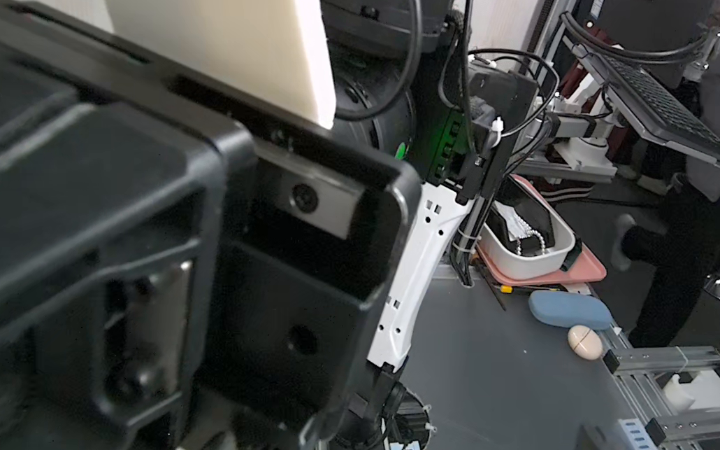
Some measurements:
Compute the depth of pixel (385, 61) in camera coordinates. Measure in millimetres. Just the number. Answer: 158
Length of the straight line joining pixel (266, 274) and pixel (385, 61) in millimetres? Just the number. Answer: 91
Looking at this photo, is pixel (213, 70) or pixel (133, 269) farther from where the picture was taken? Answer: pixel (213, 70)
Compute the depth of pixel (175, 444) in camera coordinates. Measure in millimetres. Just the number. Answer: 106
what depth is pixel (275, 401) at
Measure in millimetres. Just the number. Answer: 103
Estimate how far from the lens pixel (266, 274) is. Measure in millimetres. Just the number. Answer: 96
I'd like the distance from the camera to pixel (256, 229). Measure in millimetres. Just the number. Answer: 100
Tell me the distance between pixel (213, 70) and pixel (256, 229). Measure in millimetres. Just the number. Answer: 33
